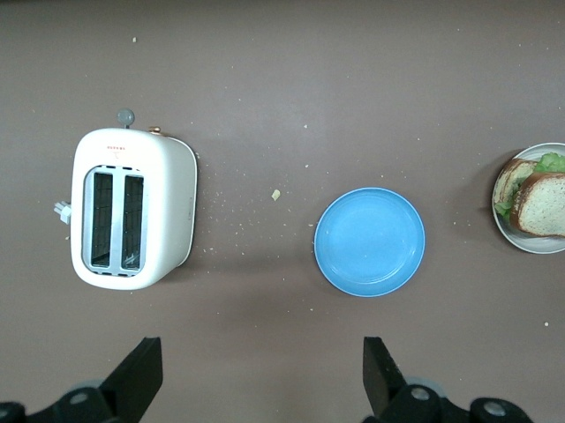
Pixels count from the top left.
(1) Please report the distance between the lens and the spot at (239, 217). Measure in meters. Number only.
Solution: 0.620
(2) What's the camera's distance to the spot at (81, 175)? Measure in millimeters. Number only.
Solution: 447
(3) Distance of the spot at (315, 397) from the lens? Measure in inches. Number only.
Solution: 26.0
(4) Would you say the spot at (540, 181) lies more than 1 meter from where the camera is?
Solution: Nope.
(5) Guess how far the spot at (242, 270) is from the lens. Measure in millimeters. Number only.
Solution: 631
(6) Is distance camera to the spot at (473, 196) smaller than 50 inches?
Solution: Yep.
